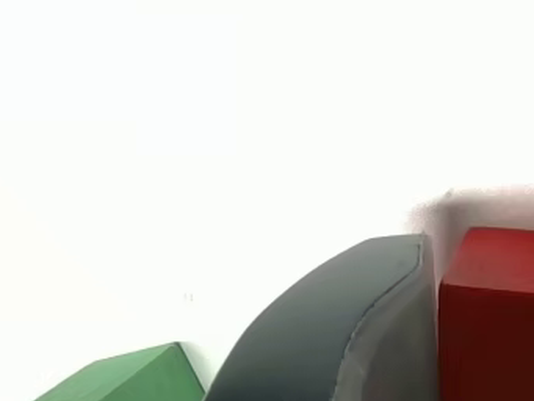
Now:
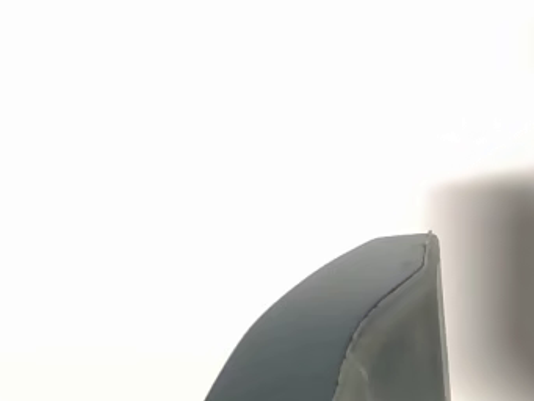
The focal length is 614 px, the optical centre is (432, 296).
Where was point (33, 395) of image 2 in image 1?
out of view
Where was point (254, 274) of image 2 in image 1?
out of view
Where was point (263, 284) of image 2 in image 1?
out of view
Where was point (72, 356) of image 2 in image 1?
out of view
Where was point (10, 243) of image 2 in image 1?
out of view
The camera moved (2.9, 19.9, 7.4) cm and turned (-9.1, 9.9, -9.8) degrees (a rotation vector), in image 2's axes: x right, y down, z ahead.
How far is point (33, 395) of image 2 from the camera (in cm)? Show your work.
Match in image 1: out of view, so can't triangulate
Depth: about 27.8 cm
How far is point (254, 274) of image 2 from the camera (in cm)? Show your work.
Match in image 1: out of view, so can't triangulate
Depth: about 22.4 cm
